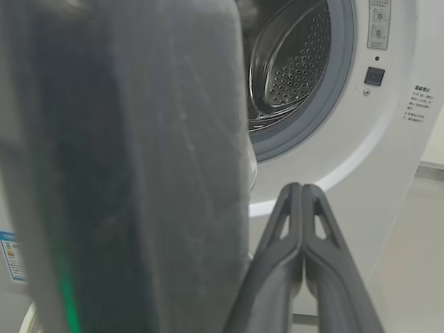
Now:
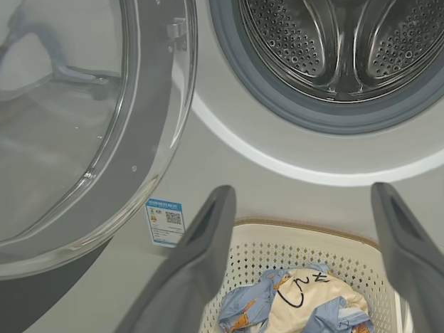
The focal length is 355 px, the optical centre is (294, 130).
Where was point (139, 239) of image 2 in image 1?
[0, 279]
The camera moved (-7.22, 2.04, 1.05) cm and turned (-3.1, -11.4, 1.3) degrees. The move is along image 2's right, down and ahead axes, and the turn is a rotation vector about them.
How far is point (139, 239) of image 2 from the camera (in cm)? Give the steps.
Match in image 1: (0, 279)
Lens distortion: too large to triangulate
Estimated depth ≈ 67.1 cm
